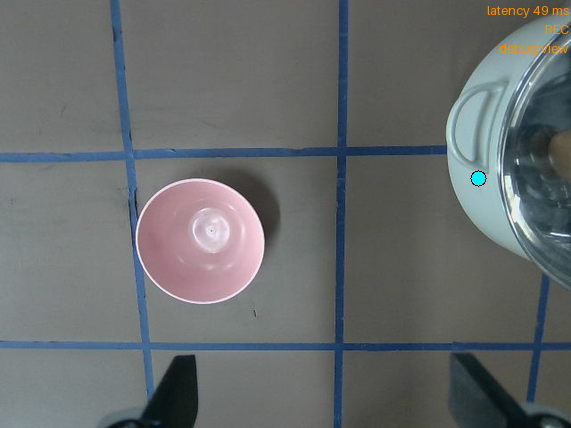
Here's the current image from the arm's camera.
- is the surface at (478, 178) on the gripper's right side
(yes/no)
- Yes
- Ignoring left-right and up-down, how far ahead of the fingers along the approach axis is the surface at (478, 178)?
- Approx. 8.9in
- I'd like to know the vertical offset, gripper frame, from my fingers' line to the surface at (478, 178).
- 2.7in up
